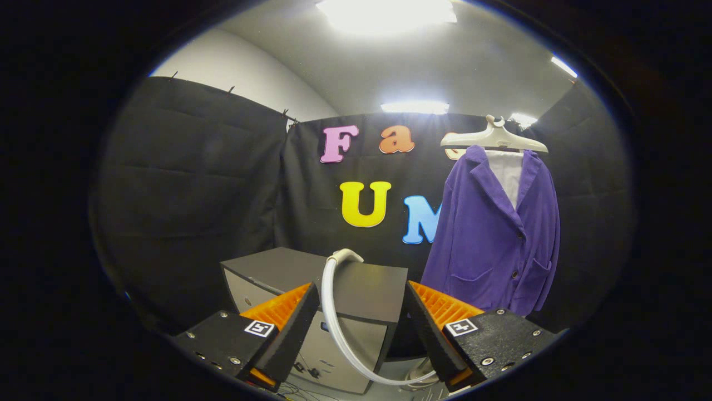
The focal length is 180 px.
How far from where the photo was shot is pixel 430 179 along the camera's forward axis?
964mm

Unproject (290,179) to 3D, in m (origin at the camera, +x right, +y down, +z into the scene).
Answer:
(-0.438, -0.202, 1.048)

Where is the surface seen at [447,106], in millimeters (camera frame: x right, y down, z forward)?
(1406, -1893, 2296)

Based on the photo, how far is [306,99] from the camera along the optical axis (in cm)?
179.6

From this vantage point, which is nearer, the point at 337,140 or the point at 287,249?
the point at 287,249

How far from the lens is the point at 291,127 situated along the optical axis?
1.14 m

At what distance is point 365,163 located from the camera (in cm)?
106.8

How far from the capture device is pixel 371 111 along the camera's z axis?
9.035 ft

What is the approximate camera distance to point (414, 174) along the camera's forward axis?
99.3 centimetres

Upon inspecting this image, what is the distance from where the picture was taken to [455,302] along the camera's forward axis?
95 millimetres

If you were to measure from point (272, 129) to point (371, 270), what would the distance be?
1143 millimetres

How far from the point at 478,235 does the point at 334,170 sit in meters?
0.90

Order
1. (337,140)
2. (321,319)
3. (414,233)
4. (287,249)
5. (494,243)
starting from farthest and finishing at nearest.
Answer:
(337,140) → (414,233) → (287,249) → (494,243) → (321,319)

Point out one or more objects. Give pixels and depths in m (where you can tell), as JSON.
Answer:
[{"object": "grey cabinet", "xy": [366, 286], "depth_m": 0.395}, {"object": "pale hanger", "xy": [494, 137]}, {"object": "purple jacket", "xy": [495, 233], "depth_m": 0.346}]

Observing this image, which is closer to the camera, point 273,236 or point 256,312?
point 256,312

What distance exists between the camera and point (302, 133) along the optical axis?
1.11m

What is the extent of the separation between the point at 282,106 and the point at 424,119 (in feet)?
4.44

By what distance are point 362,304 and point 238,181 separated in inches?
35.38
